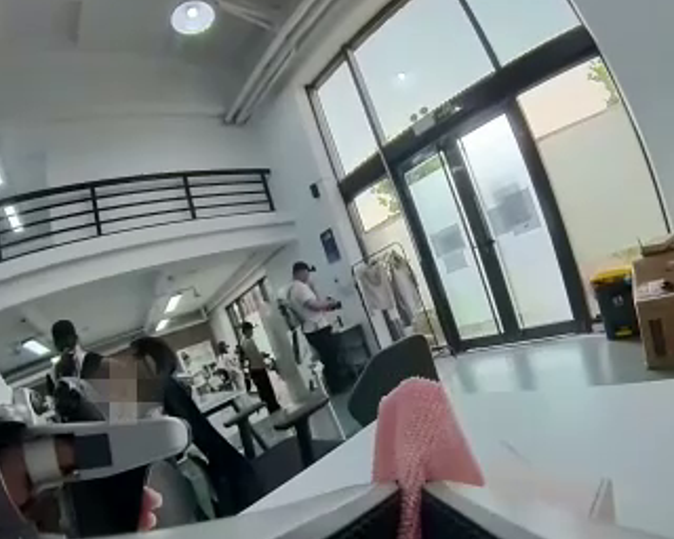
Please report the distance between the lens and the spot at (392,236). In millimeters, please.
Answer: 3891 millimeters
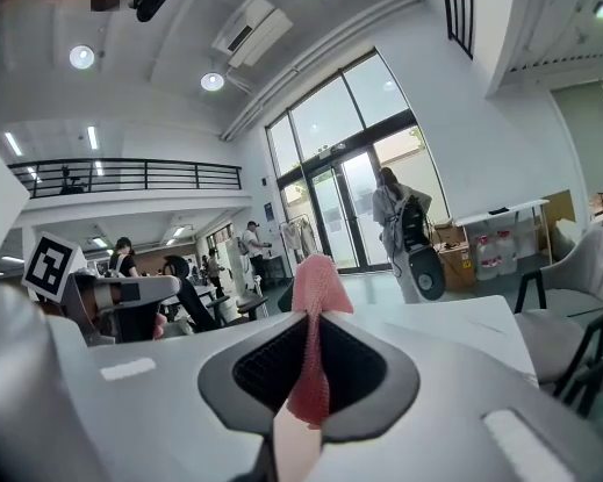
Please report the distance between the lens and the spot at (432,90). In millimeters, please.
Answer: 1651 millimeters
